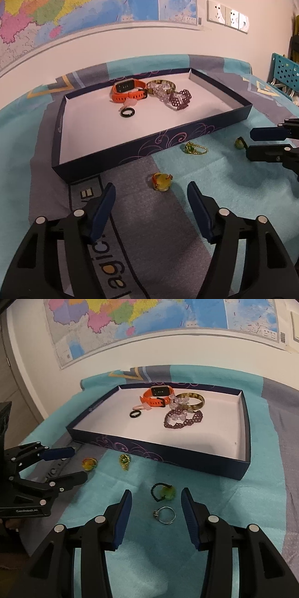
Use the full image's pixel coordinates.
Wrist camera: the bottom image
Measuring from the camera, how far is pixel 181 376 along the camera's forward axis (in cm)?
34.9

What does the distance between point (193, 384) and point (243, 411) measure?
12.1cm

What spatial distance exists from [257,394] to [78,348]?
0.676 m

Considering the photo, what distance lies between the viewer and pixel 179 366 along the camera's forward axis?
33.8 cm

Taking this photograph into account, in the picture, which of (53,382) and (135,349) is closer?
(135,349)

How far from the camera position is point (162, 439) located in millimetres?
200

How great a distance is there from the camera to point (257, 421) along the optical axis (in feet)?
0.615

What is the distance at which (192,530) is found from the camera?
0.241ft

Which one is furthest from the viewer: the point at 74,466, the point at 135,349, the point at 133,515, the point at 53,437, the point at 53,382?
the point at 53,382

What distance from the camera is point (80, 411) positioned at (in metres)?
0.365

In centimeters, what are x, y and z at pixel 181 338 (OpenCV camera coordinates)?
(7.9, -29.7, 28.6)

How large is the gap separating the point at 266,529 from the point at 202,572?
0.243 feet

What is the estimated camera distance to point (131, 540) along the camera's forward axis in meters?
0.113

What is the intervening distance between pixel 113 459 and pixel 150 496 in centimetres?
8.1

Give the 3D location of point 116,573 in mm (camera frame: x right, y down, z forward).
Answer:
(-33, 115, 90)

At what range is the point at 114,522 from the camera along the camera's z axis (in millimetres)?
74

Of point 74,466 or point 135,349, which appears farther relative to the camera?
point 135,349
